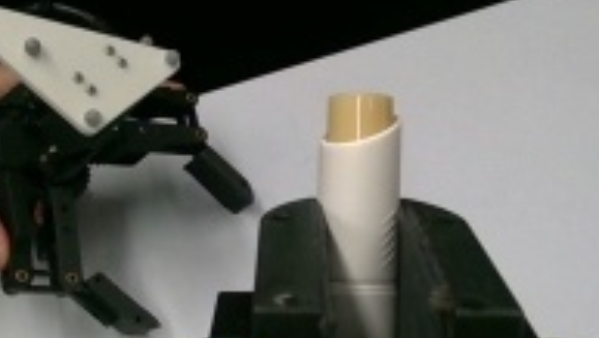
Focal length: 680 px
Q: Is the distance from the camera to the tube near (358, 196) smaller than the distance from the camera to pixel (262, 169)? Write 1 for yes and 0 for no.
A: 1
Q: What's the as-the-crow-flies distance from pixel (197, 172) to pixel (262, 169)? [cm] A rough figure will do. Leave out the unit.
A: 5
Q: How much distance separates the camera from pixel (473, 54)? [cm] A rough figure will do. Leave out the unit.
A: 48
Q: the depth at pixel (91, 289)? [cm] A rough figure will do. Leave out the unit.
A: 31
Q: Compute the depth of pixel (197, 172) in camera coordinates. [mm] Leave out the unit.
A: 378
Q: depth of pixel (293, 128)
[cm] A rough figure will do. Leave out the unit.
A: 44
